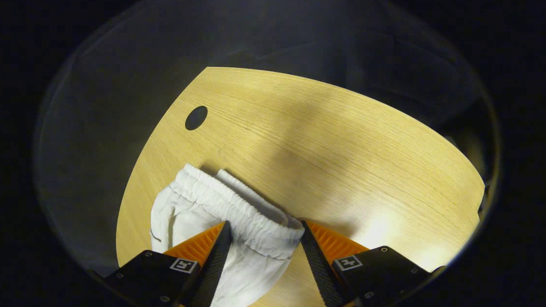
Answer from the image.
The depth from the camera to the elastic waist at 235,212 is 14 centimeters.
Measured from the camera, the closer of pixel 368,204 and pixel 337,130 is pixel 368,204.
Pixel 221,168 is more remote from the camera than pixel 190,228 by 6 centimeters.
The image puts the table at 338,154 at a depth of 16 centimeters.
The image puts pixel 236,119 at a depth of 22 centimeters.
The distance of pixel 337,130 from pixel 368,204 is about 10 centimeters.
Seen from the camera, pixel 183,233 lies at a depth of 14 centimeters.
